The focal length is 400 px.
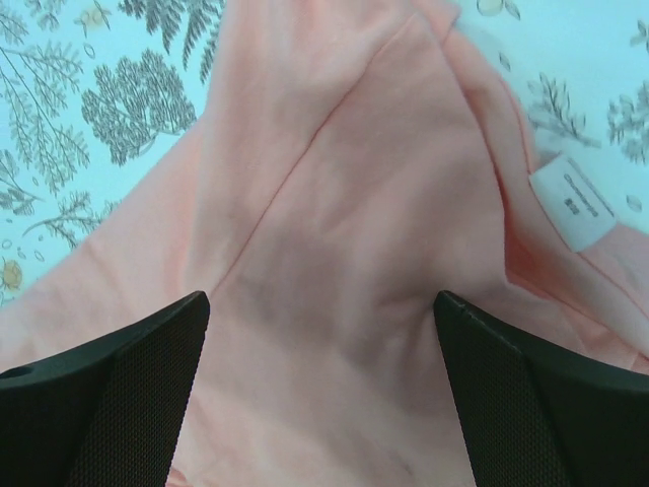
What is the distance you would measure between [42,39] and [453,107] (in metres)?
0.228

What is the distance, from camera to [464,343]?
118mm

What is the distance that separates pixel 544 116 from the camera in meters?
0.135

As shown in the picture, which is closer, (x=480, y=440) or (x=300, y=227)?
(x=480, y=440)

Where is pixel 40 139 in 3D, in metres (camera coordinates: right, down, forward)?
(-0.165, -0.063, 0.228)

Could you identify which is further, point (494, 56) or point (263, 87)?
point (263, 87)

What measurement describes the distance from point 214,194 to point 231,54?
58mm

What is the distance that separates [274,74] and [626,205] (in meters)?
0.134

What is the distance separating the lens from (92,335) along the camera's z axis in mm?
217

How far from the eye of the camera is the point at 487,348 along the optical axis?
3.97 inches

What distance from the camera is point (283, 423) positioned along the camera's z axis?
0.560 feet

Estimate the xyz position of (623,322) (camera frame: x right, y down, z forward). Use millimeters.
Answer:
(96, 24, 127)

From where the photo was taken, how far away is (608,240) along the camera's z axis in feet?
0.427

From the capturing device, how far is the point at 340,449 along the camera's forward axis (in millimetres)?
160

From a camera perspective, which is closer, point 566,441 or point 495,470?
point 566,441

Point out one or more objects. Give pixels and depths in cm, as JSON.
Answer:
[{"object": "cloth", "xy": [335, 202], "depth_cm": 15.5}]

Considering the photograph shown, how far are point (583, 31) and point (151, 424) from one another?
174mm

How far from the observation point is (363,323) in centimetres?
15.4
